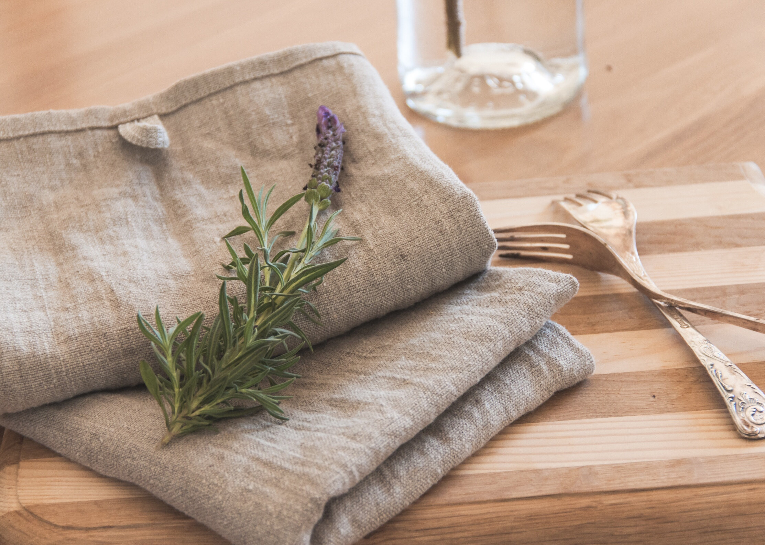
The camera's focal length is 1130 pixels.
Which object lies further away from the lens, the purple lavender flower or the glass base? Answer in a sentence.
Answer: For the purple lavender flower versus the glass base, the deeper object is the glass base.
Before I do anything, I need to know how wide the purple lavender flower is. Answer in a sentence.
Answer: Edge to edge, the purple lavender flower spans 0.5 inches.
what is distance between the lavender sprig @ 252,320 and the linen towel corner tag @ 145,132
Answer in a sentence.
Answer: The linen towel corner tag @ 145,132 lies at a distance from the lavender sprig @ 252,320 of about 4.9 inches.
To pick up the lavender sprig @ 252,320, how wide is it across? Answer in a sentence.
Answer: Edge to edge, the lavender sprig @ 252,320 spans 2.4 inches.
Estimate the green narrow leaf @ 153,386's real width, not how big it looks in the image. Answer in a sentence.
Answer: To fit around the green narrow leaf @ 153,386, the fingers should spread 0.2 inches.
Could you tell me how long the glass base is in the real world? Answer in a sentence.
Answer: In the real world, the longest dimension of the glass base is about 4.0 inches.
